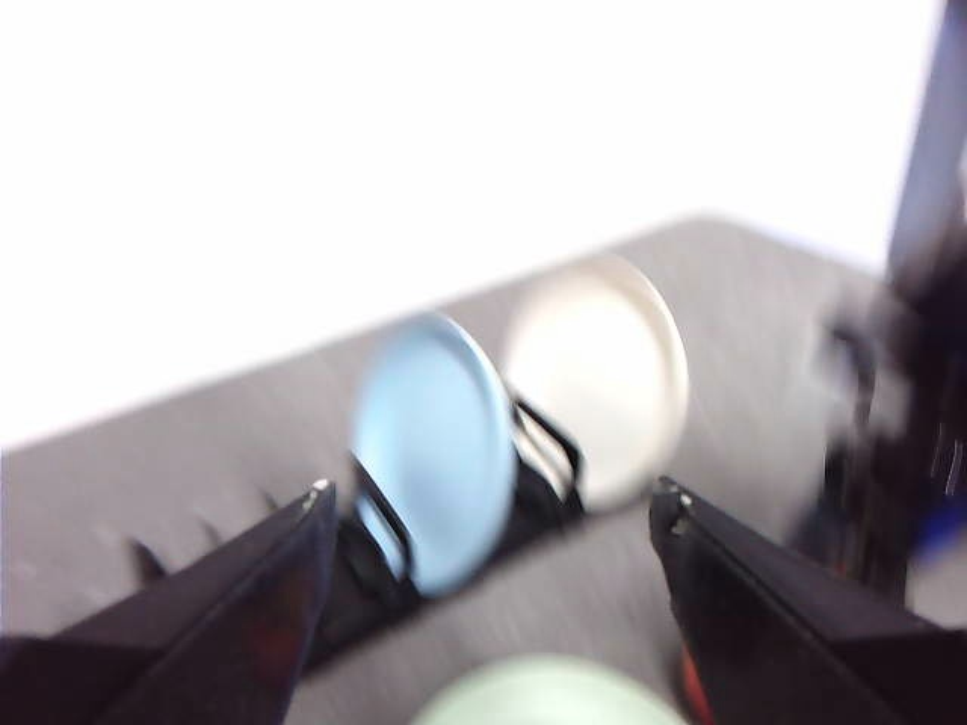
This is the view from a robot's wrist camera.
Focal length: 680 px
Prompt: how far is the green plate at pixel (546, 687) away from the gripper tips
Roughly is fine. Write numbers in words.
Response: Thirty-eight centimetres.

